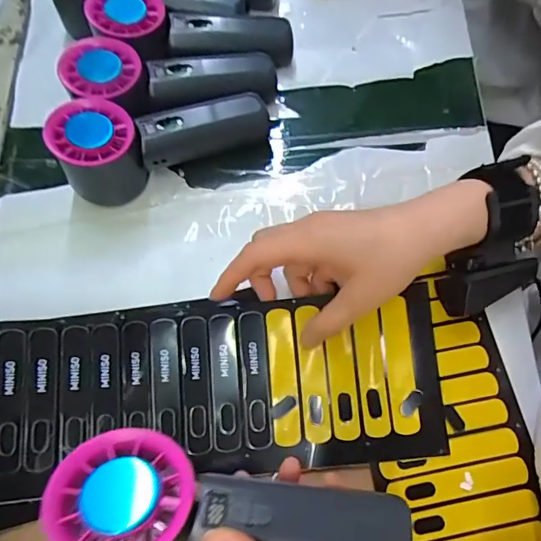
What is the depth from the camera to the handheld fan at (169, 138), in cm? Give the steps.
Opposite edges: (44, 140), (269, 135)
Real span across the view ≈ 17.1 cm
Span in pixels = √((269 - 44)² + (140 - 135)²) = 225 px
Focal length ≈ 460 px
Distance from the camera = focal length × real span / span in pixels = 460 × 17.1 / 225 = 35.0 cm
